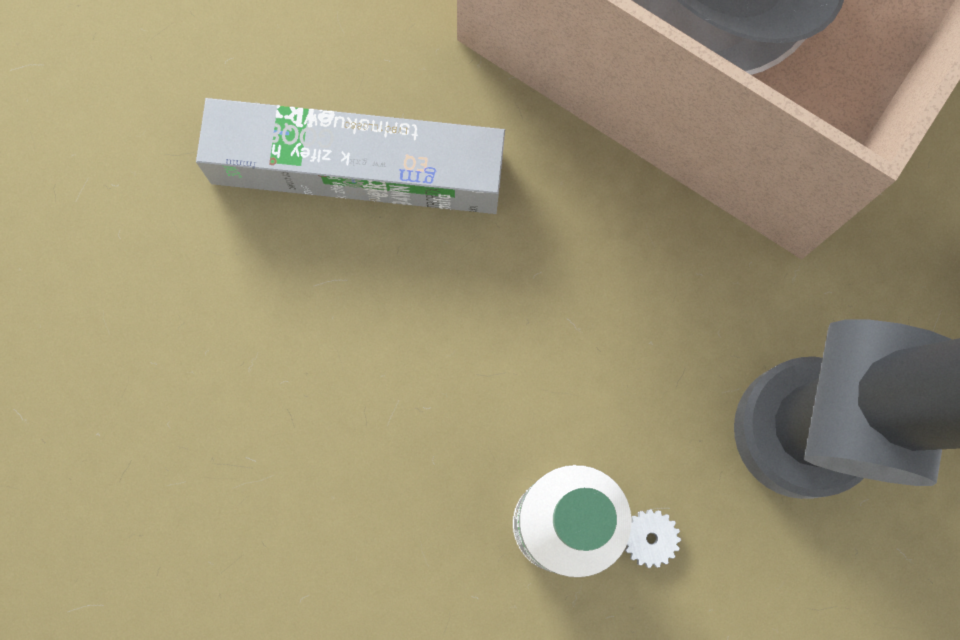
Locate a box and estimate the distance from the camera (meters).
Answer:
[351, 155], 0.731 meters

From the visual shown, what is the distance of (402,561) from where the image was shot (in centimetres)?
73.5

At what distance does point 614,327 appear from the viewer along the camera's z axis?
76.2cm

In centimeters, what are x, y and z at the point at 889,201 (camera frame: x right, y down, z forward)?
(25.9, -7.5, 77.9)

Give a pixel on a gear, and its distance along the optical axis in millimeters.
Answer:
[662, 539], 731 millimeters

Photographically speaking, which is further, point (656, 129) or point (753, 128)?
point (656, 129)

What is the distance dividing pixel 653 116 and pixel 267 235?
24.8 cm

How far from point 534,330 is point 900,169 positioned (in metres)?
0.246

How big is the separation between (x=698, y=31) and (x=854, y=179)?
0.665 ft

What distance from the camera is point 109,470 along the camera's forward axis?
74.2 cm

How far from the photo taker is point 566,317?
30.03 inches

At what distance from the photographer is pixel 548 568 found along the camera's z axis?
62.9 centimetres

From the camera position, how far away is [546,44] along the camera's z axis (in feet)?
2.343

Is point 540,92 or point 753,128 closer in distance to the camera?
point 753,128

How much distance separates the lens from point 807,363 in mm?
724

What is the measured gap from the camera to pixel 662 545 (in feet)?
2.396

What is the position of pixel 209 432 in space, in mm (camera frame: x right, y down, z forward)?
(-164, 68, 747)

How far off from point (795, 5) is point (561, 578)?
37.3cm

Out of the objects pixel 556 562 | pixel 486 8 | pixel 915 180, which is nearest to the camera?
pixel 556 562
